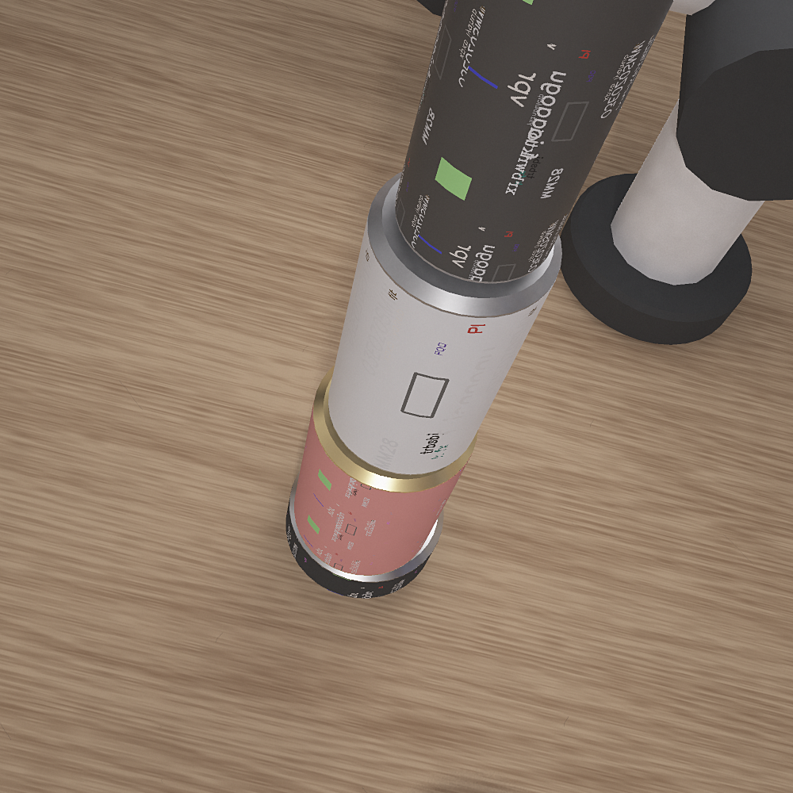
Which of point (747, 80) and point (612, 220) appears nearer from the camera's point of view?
point (747, 80)

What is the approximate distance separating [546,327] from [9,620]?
0.375 meters

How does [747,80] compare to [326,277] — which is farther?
[326,277]

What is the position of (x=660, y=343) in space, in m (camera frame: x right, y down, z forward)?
(0.181, -0.036, 0.637)

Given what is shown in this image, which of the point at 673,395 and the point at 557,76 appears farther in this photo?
the point at 673,395

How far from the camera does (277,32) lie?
73.7 centimetres

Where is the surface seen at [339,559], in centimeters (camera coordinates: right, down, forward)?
(-2.9, 8.2, 46.5)

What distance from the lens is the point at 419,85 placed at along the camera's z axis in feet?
2.410

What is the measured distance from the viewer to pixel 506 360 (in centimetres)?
32.8

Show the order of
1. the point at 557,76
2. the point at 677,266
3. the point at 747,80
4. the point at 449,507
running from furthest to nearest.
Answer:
the point at 677,266 → the point at 449,507 → the point at 747,80 → the point at 557,76

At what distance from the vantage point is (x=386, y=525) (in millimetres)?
422

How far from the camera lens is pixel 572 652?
51.7cm

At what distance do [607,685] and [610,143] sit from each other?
0.430 m

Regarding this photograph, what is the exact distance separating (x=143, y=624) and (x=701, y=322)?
1.308 ft

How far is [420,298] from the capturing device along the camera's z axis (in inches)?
11.43

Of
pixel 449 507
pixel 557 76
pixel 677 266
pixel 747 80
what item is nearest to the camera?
pixel 557 76

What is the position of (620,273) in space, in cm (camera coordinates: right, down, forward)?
(15.0, -8.2, 62.2)

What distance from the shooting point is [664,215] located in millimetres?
583

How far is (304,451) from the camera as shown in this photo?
43.8cm

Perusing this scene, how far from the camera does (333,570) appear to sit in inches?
19.03

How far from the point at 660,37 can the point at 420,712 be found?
0.629 metres

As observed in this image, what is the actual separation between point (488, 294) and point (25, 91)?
0.504 meters

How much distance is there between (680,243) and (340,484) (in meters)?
0.311
